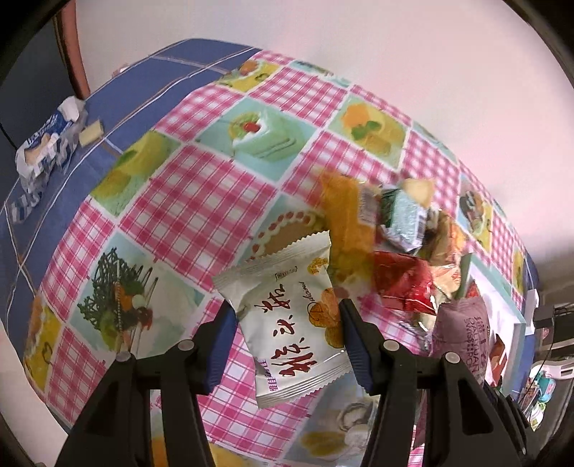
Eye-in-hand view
Question: Compute the depth of the spot at <379, 83> in camera coordinates. Answer in mm.
Answer: 288 mm

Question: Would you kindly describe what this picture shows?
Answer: A black gripper is at a white packet with brown and orange markings, above a pink-checked cloth with a pile of colourful wrapped items and other things towards the right.

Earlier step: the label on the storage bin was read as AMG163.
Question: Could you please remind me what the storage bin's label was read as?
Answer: AMG163

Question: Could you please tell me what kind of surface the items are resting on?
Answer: A table with a patterned tablecloth

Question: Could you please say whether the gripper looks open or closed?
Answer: Partly open, around a white packet

Question: Which has more distance from the camera: the pink-checked tablecloth located at <187, 200> or the spot at <262, 334>?
Answer: the pink-checked tablecloth located at <187, 200>

